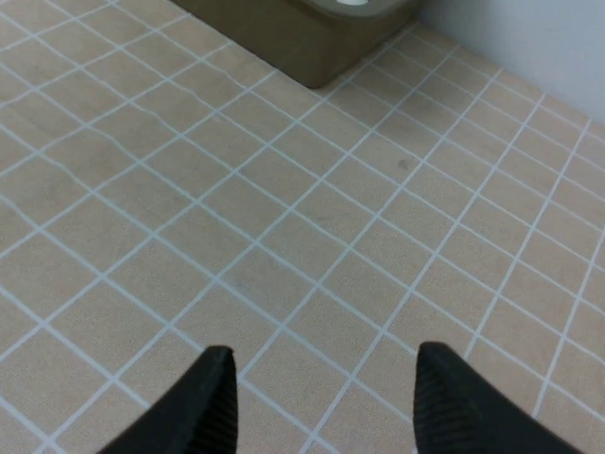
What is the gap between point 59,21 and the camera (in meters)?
0.450

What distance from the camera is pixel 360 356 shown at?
32.3cm

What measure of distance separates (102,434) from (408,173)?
27.6cm

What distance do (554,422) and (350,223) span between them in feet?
0.560

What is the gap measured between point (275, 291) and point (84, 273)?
107mm

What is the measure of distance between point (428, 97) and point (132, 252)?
0.975 ft

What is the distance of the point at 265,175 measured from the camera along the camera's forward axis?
15.59 inches

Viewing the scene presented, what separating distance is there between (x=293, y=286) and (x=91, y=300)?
0.373 ft

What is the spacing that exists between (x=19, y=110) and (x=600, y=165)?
46.1cm

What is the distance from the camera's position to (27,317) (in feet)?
0.967

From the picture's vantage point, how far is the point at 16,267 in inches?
12.22

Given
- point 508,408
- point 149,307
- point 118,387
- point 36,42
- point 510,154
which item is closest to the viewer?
point 508,408

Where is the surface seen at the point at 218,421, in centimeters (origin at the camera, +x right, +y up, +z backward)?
(-1.4, -3.3, -9.7)

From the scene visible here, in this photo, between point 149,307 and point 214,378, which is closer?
point 214,378

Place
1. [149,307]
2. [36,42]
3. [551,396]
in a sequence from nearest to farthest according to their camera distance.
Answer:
1. [149,307]
2. [551,396]
3. [36,42]

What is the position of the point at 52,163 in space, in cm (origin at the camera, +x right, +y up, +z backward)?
(-15.6, 3.9, -36.1)

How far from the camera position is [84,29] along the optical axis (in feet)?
1.477

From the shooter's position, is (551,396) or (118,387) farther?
(551,396)

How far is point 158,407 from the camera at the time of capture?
8.9 cm

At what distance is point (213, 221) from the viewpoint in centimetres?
36.0

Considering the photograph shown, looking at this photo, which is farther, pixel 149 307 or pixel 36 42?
pixel 36 42

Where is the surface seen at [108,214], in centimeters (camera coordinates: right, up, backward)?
(-11.7, 0.8, -34.6)

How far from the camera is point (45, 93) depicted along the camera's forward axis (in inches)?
15.64
